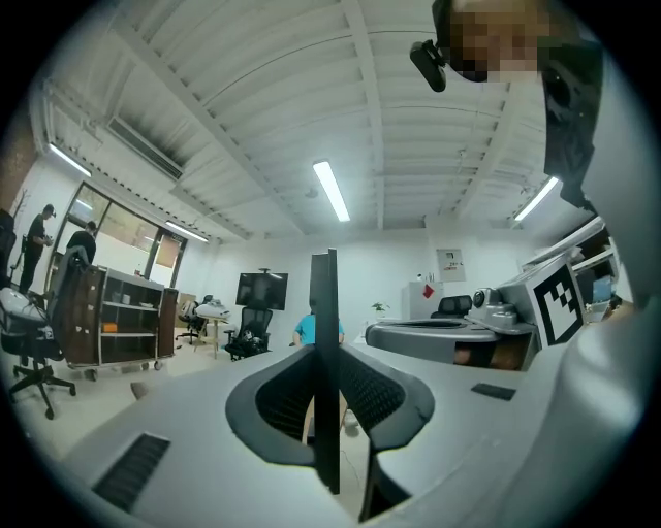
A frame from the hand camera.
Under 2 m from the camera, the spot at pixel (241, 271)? No.
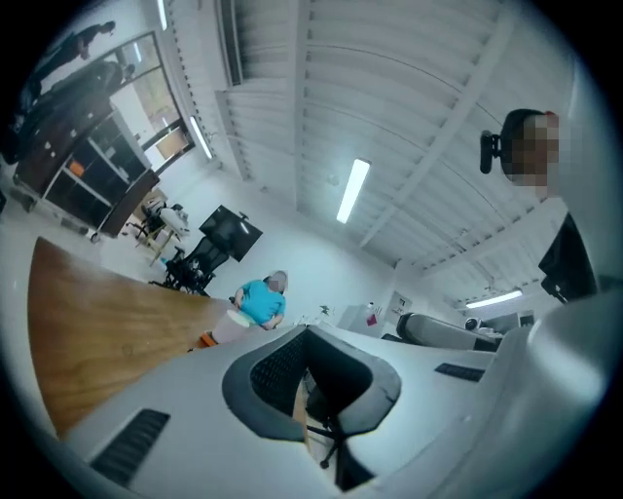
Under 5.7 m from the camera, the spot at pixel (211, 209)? Yes.
